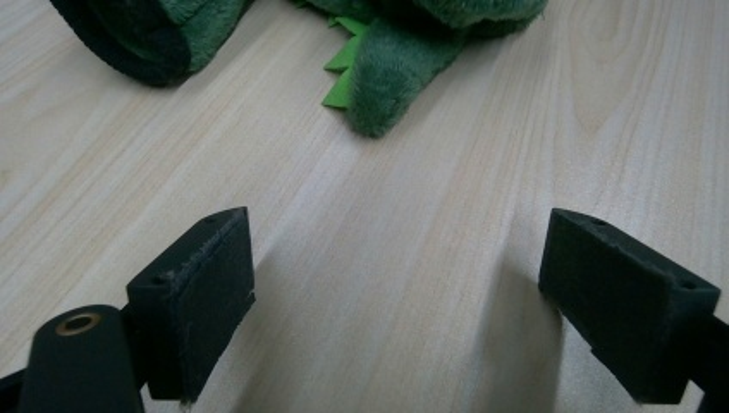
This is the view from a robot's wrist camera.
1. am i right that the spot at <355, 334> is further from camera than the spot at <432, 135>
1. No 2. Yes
1. No
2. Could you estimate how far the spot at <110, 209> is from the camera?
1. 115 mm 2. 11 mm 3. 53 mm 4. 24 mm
1. 115 mm
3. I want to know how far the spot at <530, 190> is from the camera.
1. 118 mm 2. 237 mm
1. 118 mm
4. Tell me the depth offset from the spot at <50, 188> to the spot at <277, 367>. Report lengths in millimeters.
-24 mm
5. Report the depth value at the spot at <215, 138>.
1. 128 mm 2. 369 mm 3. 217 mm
1. 128 mm
